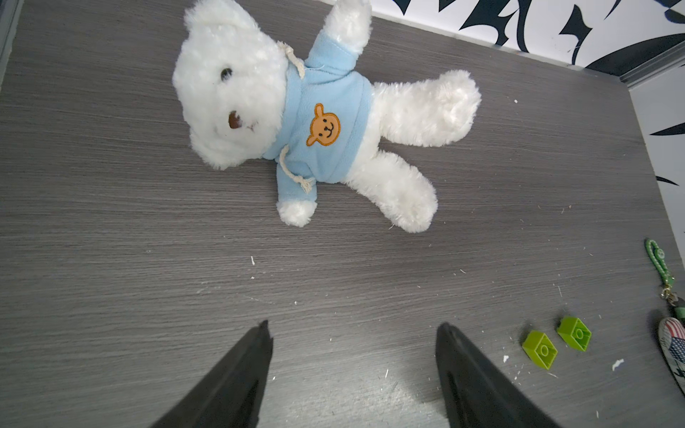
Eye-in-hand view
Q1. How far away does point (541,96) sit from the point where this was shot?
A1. 0.501 meters

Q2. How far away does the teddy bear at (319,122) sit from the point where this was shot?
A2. 0.239 meters

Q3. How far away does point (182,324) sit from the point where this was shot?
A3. 0.244 meters

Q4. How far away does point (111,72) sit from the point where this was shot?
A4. 0.274 meters

